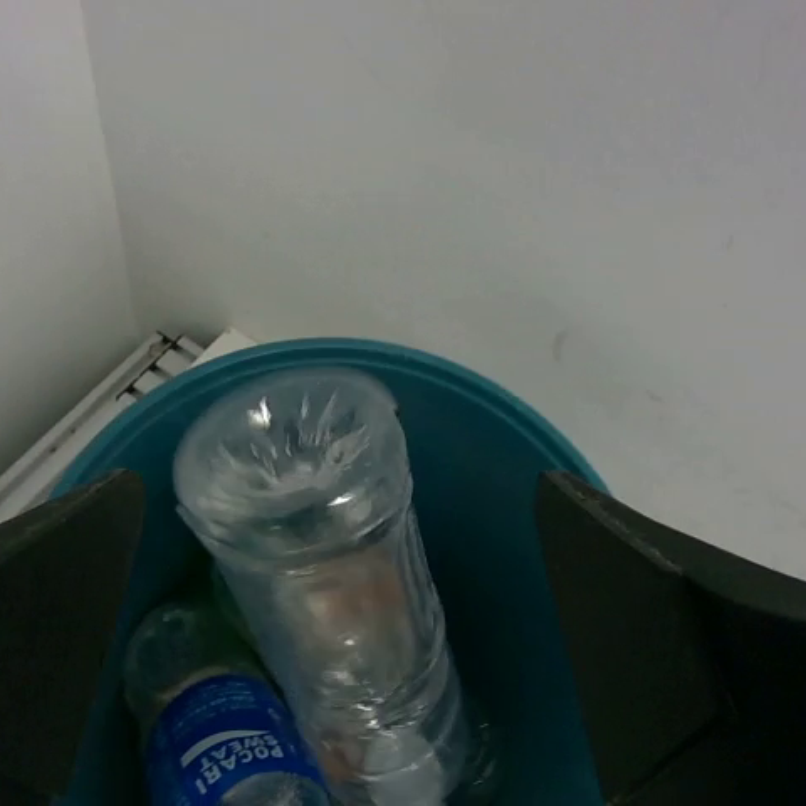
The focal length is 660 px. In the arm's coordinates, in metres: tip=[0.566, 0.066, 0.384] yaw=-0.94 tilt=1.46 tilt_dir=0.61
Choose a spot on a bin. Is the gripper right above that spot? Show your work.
Bin: at (479, 444)
Going straight down, the gripper lands at: (265, 663)
Offset right in the picture: about 0.090 m
Offset up in the picture: about 0.091 m
Picture right, in the arm's axes = (cos(yaw), sin(yaw)) = (cos(-0.94), sin(-0.94)) = (0.590, -0.808)
Picture up, in the arm's axes = (-sin(yaw), cos(yaw)) = (0.808, 0.590)
Move = offset right * picture right + offset up * picture up = 0.090 * (0.590, -0.808) + 0.091 * (0.808, 0.590) = (0.127, -0.019) m
Goal = tip + move = (0.566, 0.066) + (0.127, -0.019) = (0.693, 0.047) m
Distance to move = sqrt(0.127^2 + (-0.019)^2) = 0.128 m
Lined up (within 0.02 m)? 0.128 >= 0.02, so no
